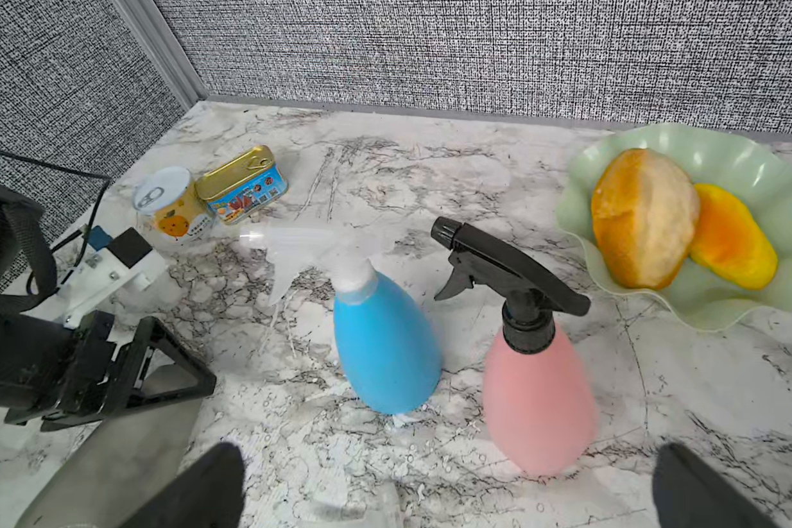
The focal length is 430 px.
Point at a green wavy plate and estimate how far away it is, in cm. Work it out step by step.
Location: (726, 160)
Endpoints: (668, 309), (725, 132)
Apparent size = sqrt((725 - 668)**2 + (309 - 132)**2) = 186 px
Physical size ~ 18.9 cm
Depth = focal length * physical size / apparent size = 430 * 18.9 / 186 = 43.7 cm
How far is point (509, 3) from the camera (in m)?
0.521
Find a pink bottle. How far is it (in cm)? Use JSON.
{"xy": [542, 416], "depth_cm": 28.5}
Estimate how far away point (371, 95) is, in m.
0.684
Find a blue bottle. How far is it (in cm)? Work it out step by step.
Location: (384, 333)
Endpoints: (337, 348), (423, 314)
Apparent size = sqrt((423 - 337)**2 + (348 - 314)**2) = 92 px
Physical size ~ 7.1 cm
Depth = focal length * physical size / apparent size = 430 * 7.1 / 92 = 33.2 cm
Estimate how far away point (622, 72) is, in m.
0.535
